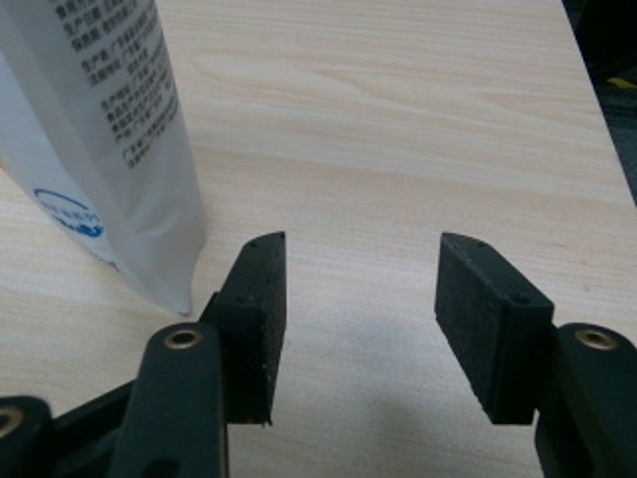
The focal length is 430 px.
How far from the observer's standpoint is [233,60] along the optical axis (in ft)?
0.77

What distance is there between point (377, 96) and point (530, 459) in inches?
6.59

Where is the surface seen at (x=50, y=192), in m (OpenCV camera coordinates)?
(-0.064, -0.011, 0.104)

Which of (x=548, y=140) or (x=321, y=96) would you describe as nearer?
(x=548, y=140)

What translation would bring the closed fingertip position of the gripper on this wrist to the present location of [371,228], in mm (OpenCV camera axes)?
(9, -11, 52)

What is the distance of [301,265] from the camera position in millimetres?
153

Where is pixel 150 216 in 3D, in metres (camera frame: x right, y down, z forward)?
(-0.046, -0.006, 0.119)

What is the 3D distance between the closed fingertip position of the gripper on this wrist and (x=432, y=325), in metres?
0.04

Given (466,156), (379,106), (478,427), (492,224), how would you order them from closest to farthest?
(478,427) → (492,224) → (466,156) → (379,106)

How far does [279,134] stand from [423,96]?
0.250ft

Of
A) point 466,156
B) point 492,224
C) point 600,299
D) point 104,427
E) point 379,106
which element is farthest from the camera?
point 379,106

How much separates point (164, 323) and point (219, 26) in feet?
0.64

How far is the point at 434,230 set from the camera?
164 mm

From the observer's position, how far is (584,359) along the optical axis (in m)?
0.06

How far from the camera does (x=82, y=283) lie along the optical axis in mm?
149

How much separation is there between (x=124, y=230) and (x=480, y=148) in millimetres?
151

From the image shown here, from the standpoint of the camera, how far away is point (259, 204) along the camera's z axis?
172 millimetres

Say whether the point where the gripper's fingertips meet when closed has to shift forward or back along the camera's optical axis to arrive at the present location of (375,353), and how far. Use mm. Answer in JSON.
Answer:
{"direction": "forward", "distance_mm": 22}

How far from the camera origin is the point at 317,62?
0.23 meters

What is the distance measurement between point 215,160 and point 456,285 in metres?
0.13

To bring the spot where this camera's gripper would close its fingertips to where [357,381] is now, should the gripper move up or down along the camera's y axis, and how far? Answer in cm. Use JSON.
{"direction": "down", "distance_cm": 3.6}

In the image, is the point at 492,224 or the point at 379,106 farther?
the point at 379,106

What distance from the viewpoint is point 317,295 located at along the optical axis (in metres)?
0.15

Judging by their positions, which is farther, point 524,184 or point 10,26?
point 524,184

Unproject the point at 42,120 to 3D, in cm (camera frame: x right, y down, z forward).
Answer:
(-5.3, -2.3, 8.4)

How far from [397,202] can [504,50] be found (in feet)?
0.45

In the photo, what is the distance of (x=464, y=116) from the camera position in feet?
0.68
